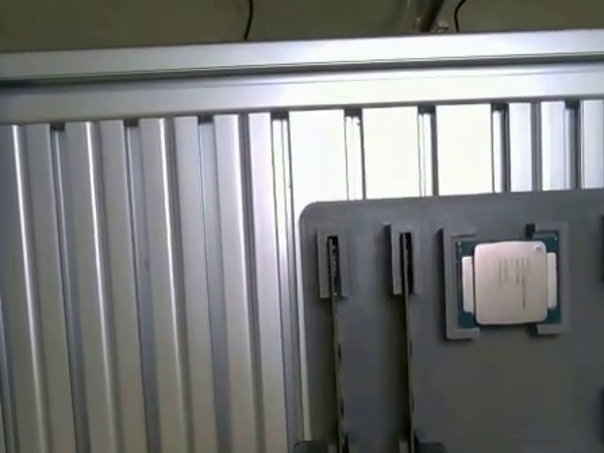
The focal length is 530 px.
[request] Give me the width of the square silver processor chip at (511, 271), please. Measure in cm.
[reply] Approximately 3.8 centimetres.
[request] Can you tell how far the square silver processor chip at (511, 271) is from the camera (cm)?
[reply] Approximately 27.0 centimetres.
